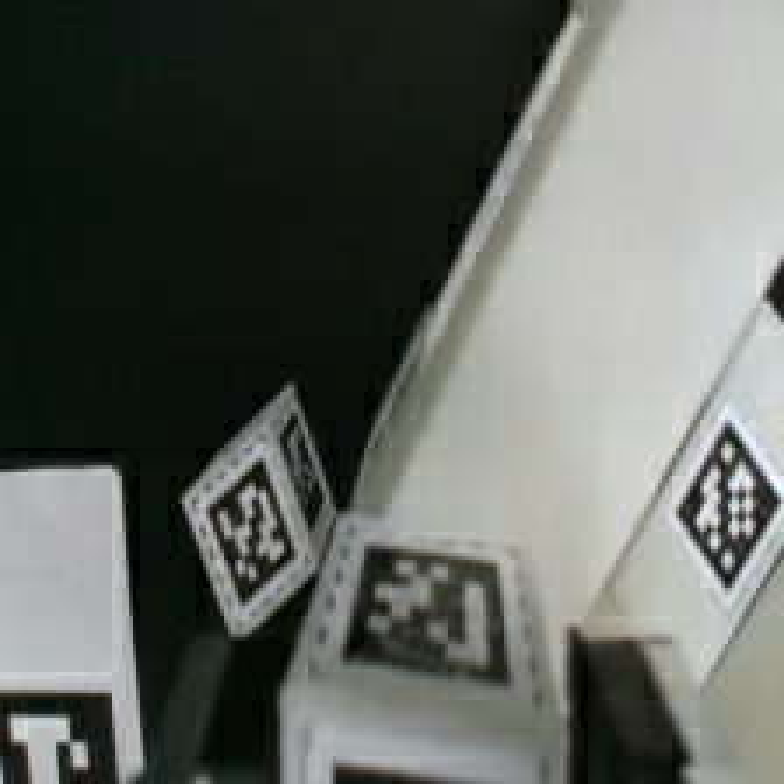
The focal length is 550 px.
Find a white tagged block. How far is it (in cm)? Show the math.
Position in the image: (418, 656)
Opposite edges: (299, 649), (544, 649)
Apparent size = 544 - 299 = 245 px
Physical size ≈ 2.7 cm
Distance from the camera = focal length × physical size / apparent size = 550 × 2.7 / 245 = 6.1 cm
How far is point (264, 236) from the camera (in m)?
0.18
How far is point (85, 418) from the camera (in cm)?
19.8
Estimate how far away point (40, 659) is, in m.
0.21
